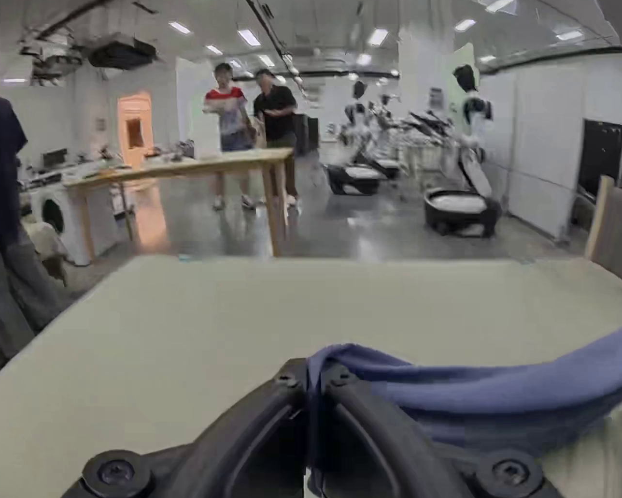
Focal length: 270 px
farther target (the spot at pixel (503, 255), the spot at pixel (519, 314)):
spot at pixel (503, 255)
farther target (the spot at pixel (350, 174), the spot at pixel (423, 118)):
spot at pixel (350, 174)
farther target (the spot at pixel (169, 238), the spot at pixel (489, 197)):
spot at pixel (169, 238)
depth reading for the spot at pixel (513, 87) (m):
2.3
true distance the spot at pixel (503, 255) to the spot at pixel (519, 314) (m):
1.7
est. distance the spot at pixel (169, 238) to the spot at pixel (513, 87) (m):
4.2
